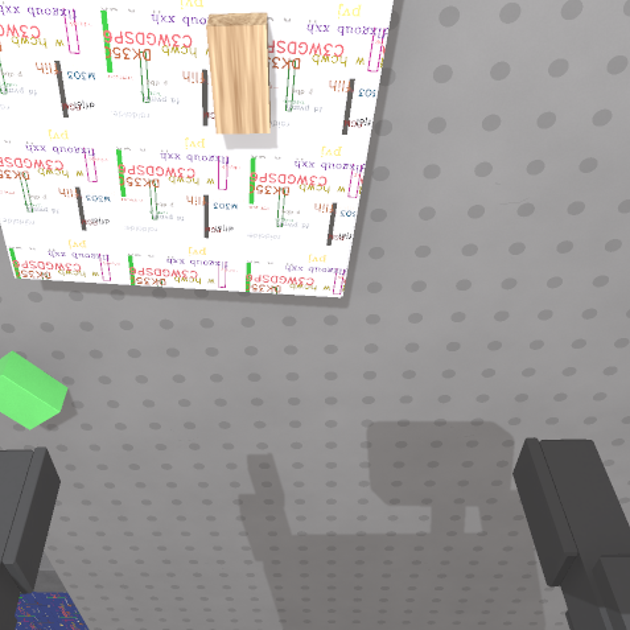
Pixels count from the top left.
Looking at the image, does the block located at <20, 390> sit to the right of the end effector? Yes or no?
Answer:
No
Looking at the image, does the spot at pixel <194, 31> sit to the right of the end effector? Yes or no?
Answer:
No
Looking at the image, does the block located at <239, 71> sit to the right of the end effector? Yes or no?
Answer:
No
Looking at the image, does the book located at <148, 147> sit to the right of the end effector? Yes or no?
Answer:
No
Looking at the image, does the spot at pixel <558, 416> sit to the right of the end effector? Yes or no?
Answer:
Yes
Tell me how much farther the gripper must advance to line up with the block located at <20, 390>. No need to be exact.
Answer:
17 centimeters ahead.
